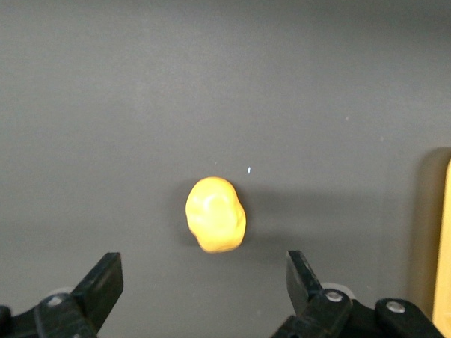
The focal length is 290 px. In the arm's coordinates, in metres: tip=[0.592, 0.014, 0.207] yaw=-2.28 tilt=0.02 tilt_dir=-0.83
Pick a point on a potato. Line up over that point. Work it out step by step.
Potato: pixel (215, 224)
Spot straight below the gripper: (214, 207)
Offset right in the image ≈ 0.001 m
Offset up in the image ≈ -0.020 m
Image right, in the arm's axes = (cos(yaw), sin(yaw)) = (cos(-2.28), sin(-2.28)) = (-0.651, -0.759)
Image up, in the arm's axes = (-sin(yaw), cos(yaw)) = (0.759, -0.651)
Move = offset right * image right + offset up * image up = 0.001 * (-0.651, -0.759) + (-0.020) * (0.759, -0.651) = (-0.016, 0.012) m
New position = tip + move = (0.592, 0.014) + (-0.016, 0.012) = (0.576, 0.026) m
Length of the move = sqrt((-0.016)^2 + 0.012^2) = 0.02000 m
Lined up before moving (within 0.02 m)? 0.02000 >= 0.02, so no
